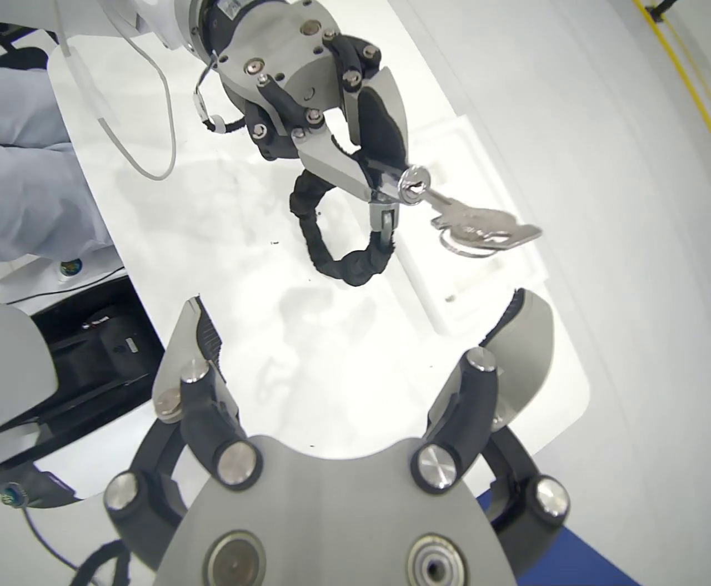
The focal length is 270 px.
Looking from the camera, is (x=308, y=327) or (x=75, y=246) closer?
(x=308, y=327)

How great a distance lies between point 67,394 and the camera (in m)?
0.54

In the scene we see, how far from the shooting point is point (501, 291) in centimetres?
43.0

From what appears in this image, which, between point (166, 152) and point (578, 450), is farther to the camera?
point (578, 450)

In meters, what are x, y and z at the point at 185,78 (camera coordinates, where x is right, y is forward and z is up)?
(-0.268, 0.406, 0.337)

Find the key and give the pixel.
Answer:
[477, 225]

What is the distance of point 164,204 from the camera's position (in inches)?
15.29

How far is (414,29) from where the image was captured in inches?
45.04

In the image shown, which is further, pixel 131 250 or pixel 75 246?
pixel 75 246

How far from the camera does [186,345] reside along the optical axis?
3.72 inches

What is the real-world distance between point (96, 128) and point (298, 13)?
43.9 centimetres

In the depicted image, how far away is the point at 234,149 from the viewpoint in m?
0.41

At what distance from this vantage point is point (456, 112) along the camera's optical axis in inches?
45.11

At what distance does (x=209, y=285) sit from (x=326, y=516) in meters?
0.40

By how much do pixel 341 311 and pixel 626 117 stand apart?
2.06m

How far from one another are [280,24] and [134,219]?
1.209 feet

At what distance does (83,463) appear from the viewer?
517mm

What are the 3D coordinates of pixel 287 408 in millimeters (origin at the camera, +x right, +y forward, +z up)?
(-94, 394, -186)
